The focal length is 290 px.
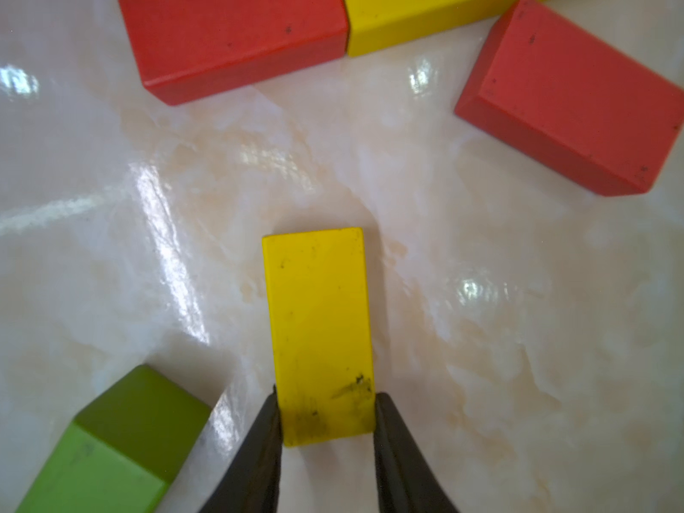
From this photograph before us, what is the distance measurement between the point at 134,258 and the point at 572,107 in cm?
14.7

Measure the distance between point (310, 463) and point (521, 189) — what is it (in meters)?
0.122

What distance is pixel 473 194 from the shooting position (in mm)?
105

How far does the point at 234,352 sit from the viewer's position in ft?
0.334

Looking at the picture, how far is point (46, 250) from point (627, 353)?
8.45 inches

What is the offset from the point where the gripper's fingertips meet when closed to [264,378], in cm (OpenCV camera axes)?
(-2.3, -0.7, 0.8)

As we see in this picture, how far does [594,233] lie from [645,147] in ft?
0.096

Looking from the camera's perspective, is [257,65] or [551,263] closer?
[257,65]

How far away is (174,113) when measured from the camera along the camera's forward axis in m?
0.091

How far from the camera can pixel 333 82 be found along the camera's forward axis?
0.096m

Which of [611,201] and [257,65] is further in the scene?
[611,201]

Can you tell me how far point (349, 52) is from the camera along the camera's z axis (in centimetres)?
9.1

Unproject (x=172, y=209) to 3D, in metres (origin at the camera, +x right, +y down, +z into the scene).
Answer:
(-0.058, -0.015, 0.094)

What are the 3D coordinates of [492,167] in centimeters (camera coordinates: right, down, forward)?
(5.3, -3.0, 10.5)

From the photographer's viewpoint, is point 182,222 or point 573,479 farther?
point 573,479

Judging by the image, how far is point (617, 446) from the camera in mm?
122

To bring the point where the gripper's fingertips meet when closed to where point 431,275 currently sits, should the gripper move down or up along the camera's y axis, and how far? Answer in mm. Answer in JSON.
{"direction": "up", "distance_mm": 42}

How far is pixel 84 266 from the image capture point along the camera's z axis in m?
0.093

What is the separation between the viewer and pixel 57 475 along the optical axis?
0.070 metres

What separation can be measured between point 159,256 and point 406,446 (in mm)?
93

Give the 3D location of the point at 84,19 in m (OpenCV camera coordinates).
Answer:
(-0.083, -0.071, 0.085)

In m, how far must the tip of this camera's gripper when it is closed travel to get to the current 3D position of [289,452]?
0.028

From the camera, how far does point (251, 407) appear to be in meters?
0.105

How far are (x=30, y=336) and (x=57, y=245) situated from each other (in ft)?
0.103

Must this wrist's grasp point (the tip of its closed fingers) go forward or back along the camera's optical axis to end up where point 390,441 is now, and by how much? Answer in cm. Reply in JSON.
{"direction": "back", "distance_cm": 1.9}
